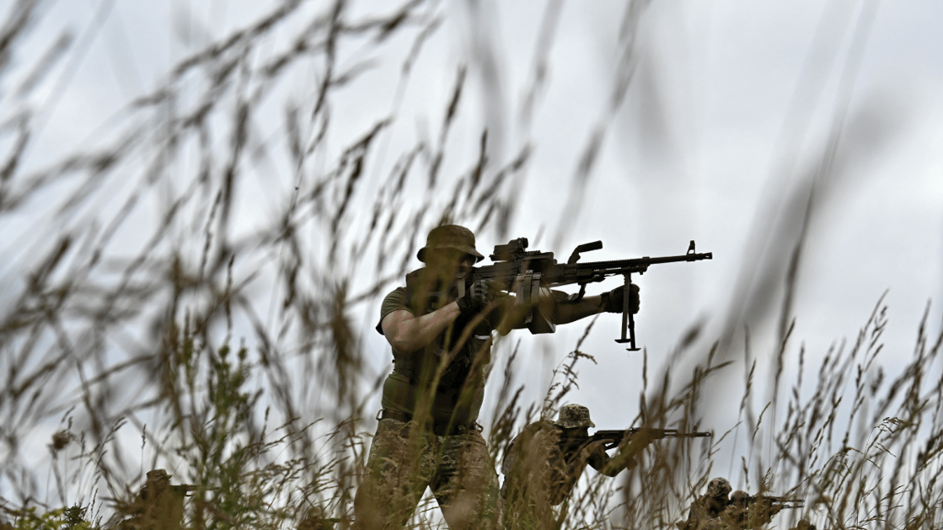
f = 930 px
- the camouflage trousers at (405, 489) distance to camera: 4.3m
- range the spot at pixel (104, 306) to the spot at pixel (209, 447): 0.7m
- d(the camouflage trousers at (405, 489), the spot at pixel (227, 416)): 1.1m
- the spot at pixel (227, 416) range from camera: 3.5m
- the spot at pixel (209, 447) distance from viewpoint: 3.5m
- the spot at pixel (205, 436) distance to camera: 3.5m
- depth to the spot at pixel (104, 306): 3.6m
